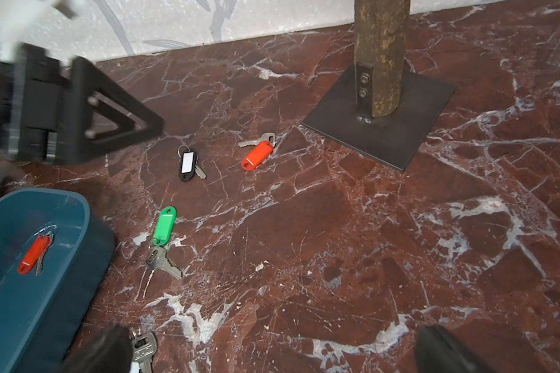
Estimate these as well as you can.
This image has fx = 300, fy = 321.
Hooking the black tag at <188, 157> and towing it rightward across the picture would take it which way, away from the centre or toward the centre?
a: away from the centre
b: toward the centre
b
Which side of centre would the green-tagged key at <167, 217> appear on in a copy of this photo wrongly mirrored left-to-right once, left or right?
a: left
b: right
b
